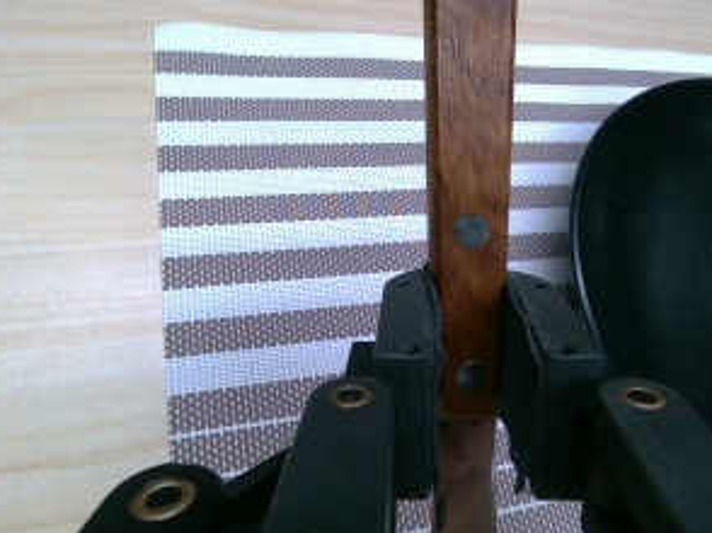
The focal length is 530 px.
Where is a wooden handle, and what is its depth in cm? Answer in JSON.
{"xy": [468, 27], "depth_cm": 8.6}
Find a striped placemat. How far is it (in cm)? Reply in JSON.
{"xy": [289, 107], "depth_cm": 20.5}
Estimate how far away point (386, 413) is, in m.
0.068
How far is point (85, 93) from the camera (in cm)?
18.8
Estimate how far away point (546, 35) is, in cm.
26.0
